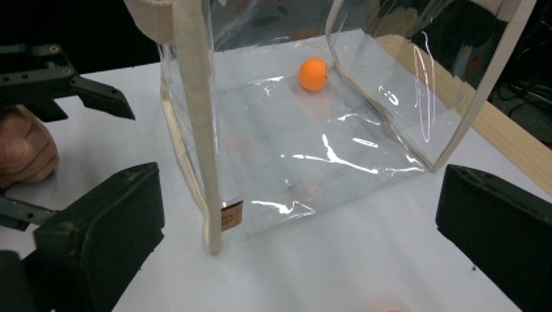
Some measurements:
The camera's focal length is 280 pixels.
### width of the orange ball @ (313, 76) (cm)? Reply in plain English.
3.6 centimetres

